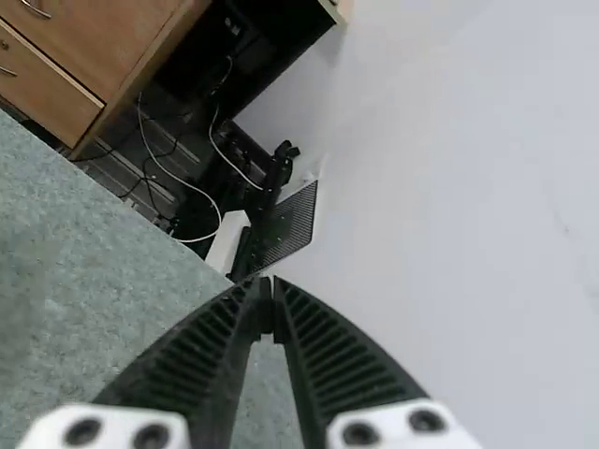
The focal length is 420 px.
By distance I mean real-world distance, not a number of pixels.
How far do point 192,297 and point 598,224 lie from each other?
1.431 feet

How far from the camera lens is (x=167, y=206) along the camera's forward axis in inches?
45.24

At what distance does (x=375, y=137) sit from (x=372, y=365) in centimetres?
84.9

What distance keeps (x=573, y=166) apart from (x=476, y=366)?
0.271 m

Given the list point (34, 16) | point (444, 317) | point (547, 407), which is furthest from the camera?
point (34, 16)

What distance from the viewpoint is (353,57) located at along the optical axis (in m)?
1.088

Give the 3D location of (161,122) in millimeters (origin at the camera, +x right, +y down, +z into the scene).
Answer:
(-387, -281, 1245)

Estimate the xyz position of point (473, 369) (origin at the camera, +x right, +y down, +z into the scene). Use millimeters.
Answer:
(213, 179, 508)

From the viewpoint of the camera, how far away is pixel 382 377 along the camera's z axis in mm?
88

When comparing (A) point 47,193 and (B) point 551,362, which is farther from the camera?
(B) point 551,362

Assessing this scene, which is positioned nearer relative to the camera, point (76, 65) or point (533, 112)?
point (533, 112)

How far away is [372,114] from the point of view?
3.124ft

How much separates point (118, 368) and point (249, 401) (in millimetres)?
110

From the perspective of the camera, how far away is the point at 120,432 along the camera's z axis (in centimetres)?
7.0

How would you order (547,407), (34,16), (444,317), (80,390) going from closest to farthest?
(80,390) → (547,407) → (444,317) → (34,16)

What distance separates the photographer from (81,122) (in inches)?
35.60

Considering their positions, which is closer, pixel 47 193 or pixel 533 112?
pixel 47 193

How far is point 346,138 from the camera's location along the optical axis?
0.994 m

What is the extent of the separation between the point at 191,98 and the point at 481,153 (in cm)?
93.1

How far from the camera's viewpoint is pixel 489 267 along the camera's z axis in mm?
554

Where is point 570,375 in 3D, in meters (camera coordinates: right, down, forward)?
(0.274, 0.156, 0.421)

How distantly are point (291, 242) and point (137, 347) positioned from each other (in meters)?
0.638

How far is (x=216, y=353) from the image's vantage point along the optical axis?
0.095 metres
